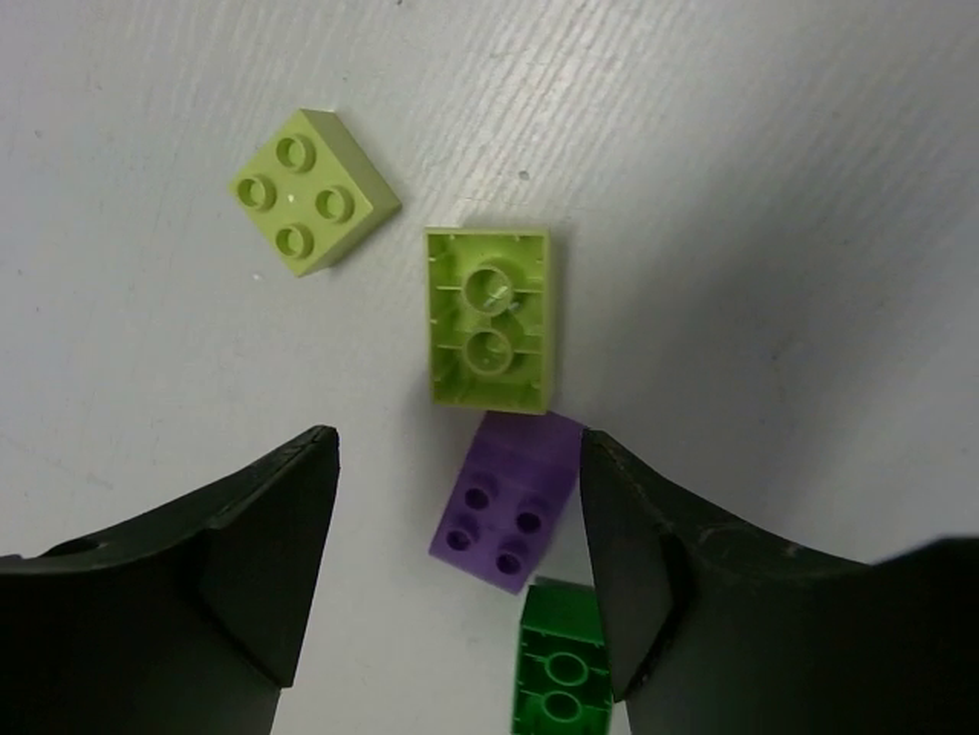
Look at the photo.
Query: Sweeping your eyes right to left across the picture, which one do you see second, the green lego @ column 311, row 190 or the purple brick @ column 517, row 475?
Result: the green lego
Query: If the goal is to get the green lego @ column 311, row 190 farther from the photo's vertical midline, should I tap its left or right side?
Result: right
